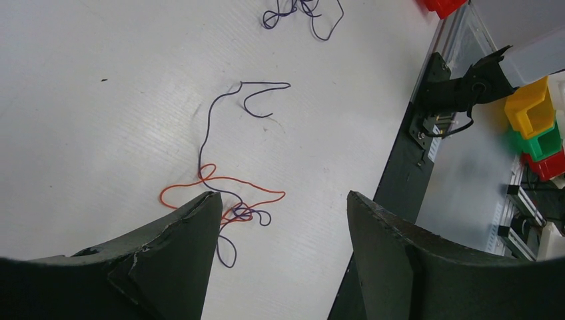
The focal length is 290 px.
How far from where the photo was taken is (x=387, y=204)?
500 millimetres

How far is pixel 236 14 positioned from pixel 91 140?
20.9 centimetres

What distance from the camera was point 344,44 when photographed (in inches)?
17.17

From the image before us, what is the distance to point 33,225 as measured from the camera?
240 millimetres

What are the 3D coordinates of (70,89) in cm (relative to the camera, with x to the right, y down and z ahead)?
(-19.1, -6.4, 25.2)

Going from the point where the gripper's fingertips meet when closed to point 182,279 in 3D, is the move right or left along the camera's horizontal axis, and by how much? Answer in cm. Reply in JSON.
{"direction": "left", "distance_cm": 3.3}

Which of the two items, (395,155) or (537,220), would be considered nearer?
(395,155)

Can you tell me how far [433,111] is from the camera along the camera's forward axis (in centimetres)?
54.1

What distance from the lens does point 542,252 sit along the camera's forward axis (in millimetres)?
894

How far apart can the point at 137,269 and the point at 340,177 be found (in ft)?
1.273

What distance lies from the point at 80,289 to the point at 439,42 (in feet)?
2.271

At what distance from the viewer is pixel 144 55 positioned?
0.284m

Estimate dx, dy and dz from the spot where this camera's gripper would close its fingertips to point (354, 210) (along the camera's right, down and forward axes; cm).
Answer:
(3.3, 0.4, -1.5)

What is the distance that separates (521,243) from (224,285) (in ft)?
2.909

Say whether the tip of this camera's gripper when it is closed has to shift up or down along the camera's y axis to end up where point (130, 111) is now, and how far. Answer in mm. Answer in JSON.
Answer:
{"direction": "up", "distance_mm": 68}

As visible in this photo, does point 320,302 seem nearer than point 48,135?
No

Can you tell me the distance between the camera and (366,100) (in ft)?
1.529

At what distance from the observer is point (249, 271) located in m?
0.354

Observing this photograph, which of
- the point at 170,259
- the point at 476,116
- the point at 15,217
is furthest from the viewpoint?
the point at 476,116

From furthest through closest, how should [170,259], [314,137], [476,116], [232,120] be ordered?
[476,116], [314,137], [232,120], [170,259]

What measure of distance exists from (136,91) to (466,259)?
301 mm

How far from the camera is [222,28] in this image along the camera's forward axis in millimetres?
328

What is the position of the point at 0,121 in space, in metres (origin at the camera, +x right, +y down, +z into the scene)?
(-0.228, -0.033, 0.227)

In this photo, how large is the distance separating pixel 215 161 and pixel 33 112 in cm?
16.3

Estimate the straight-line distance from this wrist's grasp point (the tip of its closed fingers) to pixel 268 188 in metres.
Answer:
0.219

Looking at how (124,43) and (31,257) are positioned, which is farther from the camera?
(124,43)

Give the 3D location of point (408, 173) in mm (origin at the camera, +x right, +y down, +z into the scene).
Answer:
(226, 20, 534)
